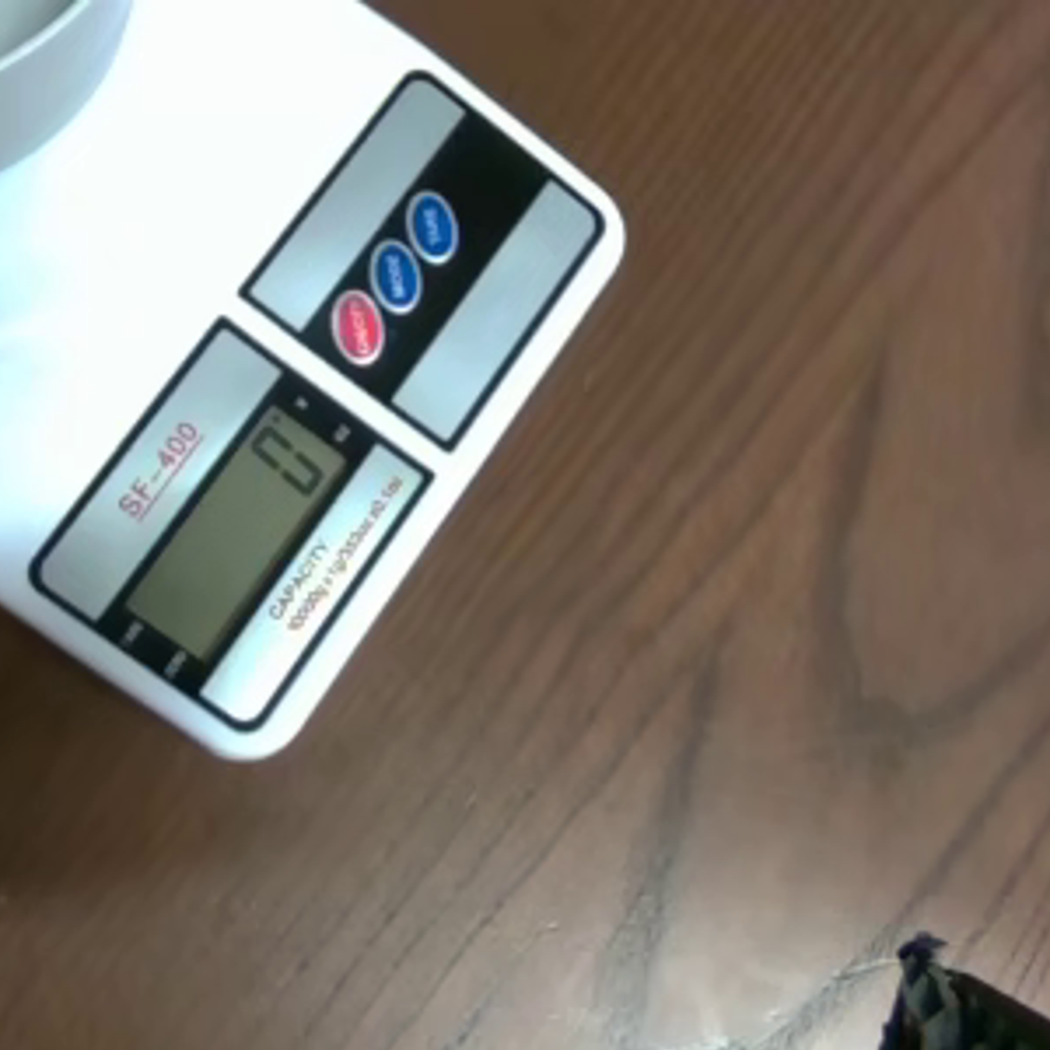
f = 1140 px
Set the gripper width for the display: how wide is it? A rough figure will do.
=> Roughly 2 centimetres.
Work out how long the display is. A rough figure will do.
=> Roughly 5 centimetres.
From the camera, how far is the display? A rough figure will do.
=> Roughly 23 centimetres.
Report the depth value at the white scale. A rough figure will do.
=> Roughly 23 centimetres.
